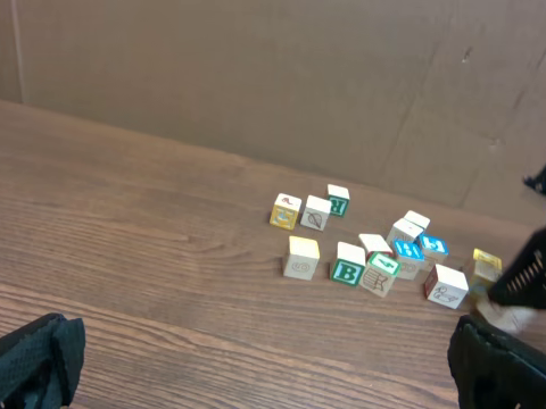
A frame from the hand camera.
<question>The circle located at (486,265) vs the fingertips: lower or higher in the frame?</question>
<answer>higher</answer>
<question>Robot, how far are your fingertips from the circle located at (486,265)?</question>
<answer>42.2 centimeters</answer>
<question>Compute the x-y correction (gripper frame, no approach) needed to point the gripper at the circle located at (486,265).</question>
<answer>right by 26.7 centimeters and down by 17.4 centimeters</answer>
